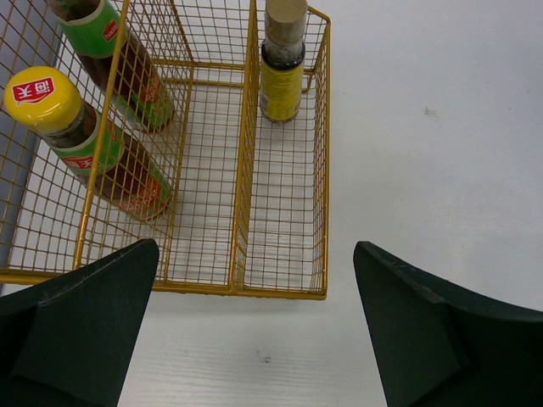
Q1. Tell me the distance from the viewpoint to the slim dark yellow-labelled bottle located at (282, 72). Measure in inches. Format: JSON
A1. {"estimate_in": 10.7}

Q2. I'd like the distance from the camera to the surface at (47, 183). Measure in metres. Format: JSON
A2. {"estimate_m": 0.384}

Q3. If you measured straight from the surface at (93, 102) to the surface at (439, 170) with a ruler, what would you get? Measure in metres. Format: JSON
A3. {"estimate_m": 0.426}

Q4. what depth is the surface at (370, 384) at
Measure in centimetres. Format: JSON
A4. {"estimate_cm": 34.0}

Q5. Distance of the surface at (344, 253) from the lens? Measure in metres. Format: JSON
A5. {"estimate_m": 0.373}

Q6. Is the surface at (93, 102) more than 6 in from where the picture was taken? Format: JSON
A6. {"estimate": true}

